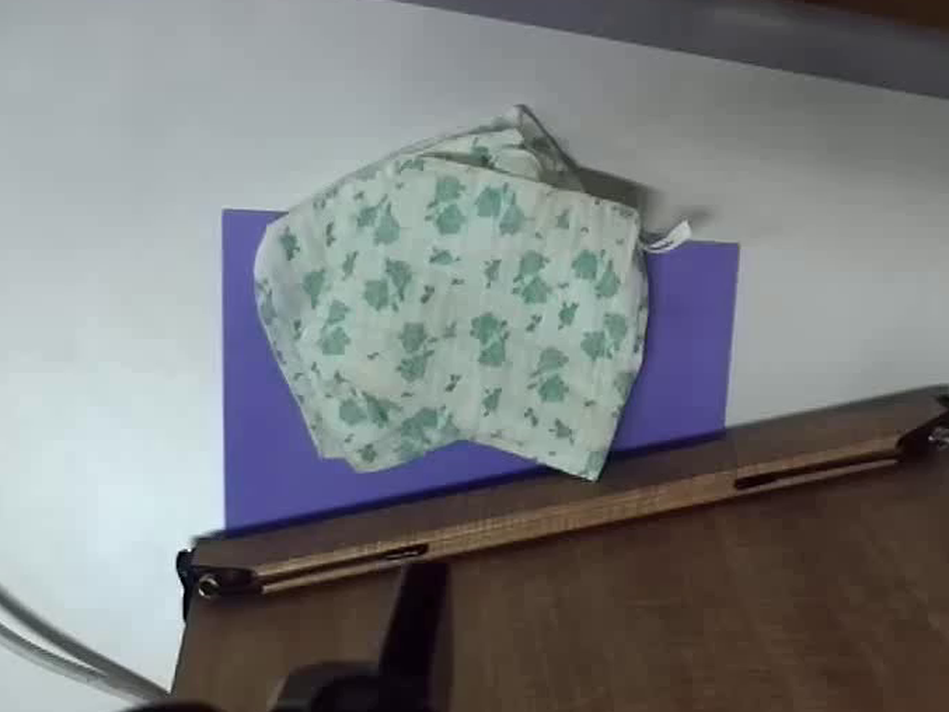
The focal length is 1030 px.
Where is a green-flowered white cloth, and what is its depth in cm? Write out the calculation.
Pixel: (452, 279)
Edge pixels: (256, 282), (647, 297)
Apparent size = √((647 - 256)² + (297 - 282)²) = 391 px
Actual size ≈ 18.9 cm
Depth = focal length · actual size / apparent size = 1030 · 18.9 / 391 = 49.8 cm
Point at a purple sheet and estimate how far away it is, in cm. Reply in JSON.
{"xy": [283, 482], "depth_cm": 53.2}
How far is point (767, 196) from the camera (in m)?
0.524
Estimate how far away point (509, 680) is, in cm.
43.5
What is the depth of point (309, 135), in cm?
49.6
